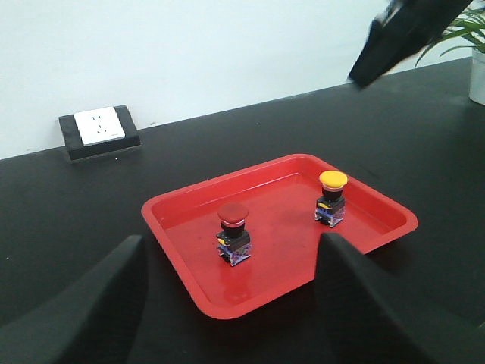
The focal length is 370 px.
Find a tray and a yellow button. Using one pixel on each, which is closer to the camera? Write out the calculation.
Tray: pixel (280, 189), depth: about 64.6 cm
Yellow button: pixel (332, 178), depth: about 52.5 cm
Depths: 52.5 < 64.6
Closer to the camera: yellow button
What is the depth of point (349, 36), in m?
1.12
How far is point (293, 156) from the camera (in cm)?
68.9
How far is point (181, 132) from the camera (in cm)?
88.8
